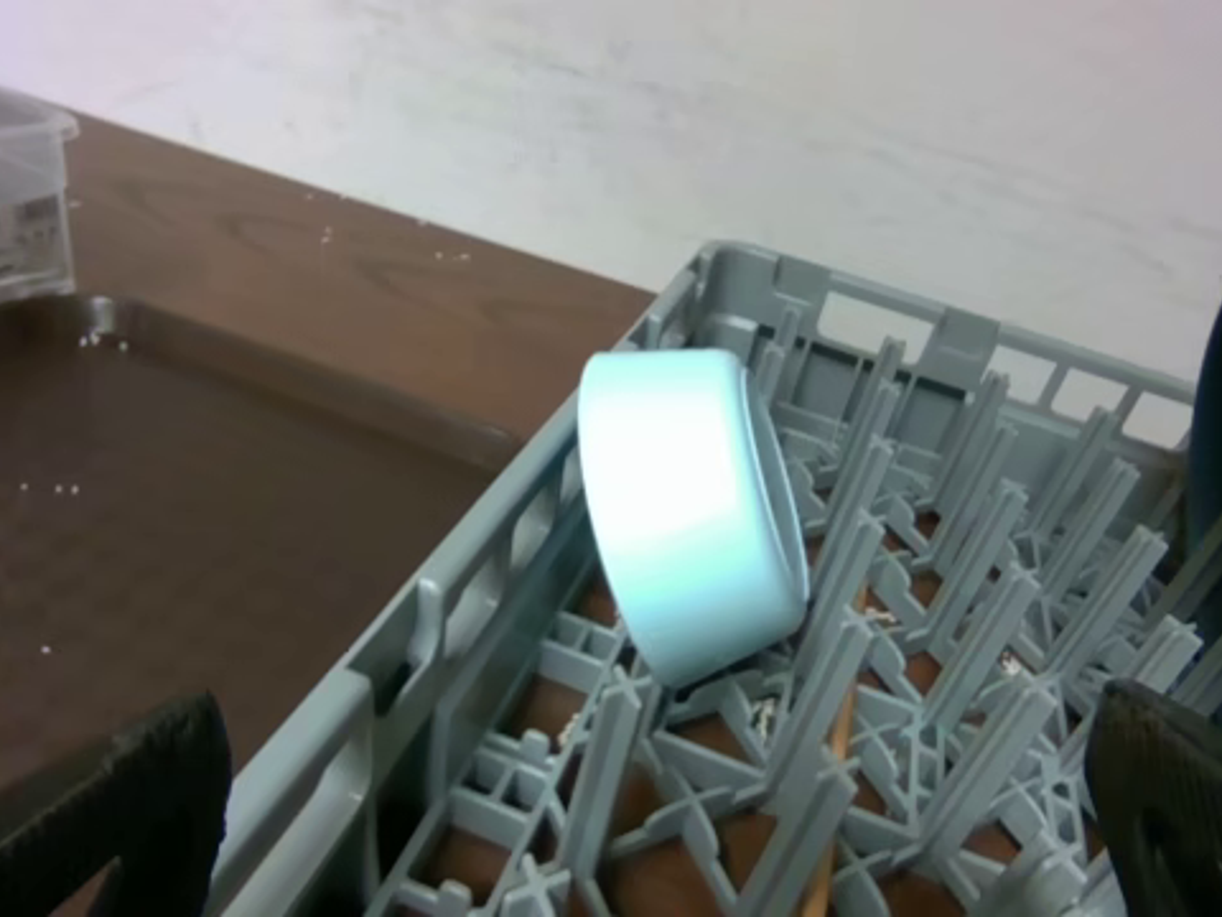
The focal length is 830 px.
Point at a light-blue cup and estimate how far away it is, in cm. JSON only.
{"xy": [693, 518], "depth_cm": 23.6}
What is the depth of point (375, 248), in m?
0.59
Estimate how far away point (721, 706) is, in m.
0.30
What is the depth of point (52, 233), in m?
0.42
